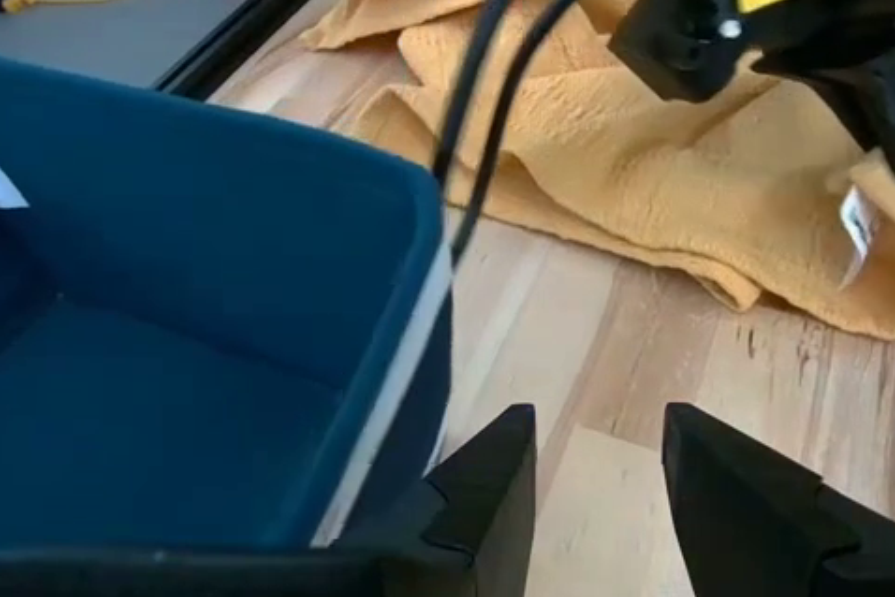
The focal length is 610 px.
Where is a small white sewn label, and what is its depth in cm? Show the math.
Location: (856, 212)
Opposite edges: (858, 274), (860, 192)
Span in the image = √((860 − 858)² + (274 − 192)²) = 82 px
True span ≈ 3.7 cm
Depth = focal length × true span / span in the image = 610 × 3.7 / 82 = 27.5 cm
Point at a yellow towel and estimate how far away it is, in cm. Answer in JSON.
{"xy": [699, 188], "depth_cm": 31.5}
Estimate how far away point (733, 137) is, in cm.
32.0
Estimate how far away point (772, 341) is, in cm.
26.8
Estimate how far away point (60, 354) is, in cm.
29.3
